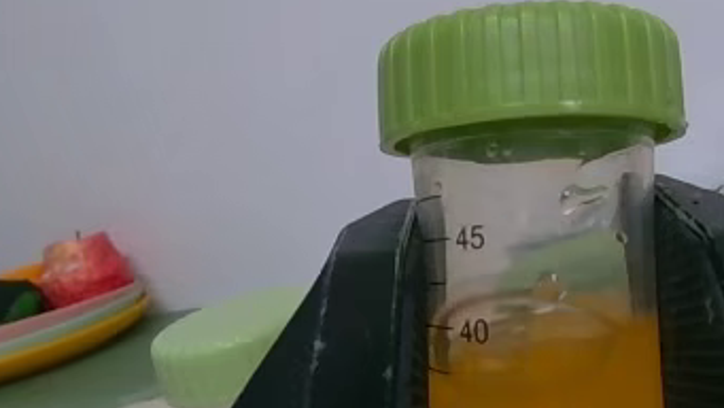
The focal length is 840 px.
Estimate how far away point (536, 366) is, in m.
0.09
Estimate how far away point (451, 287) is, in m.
0.09
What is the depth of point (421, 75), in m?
0.09
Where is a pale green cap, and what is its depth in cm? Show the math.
Location: (521, 60)
Endpoints: (379, 82), (681, 67)
Apparent size = √((681 - 379)² + (82 - 67)²) = 302 px
Actual size ≈ 3.3 cm
Depth = focal length · actual size / apparent size = 840 · 3.3 / 302 = 9.2 cm
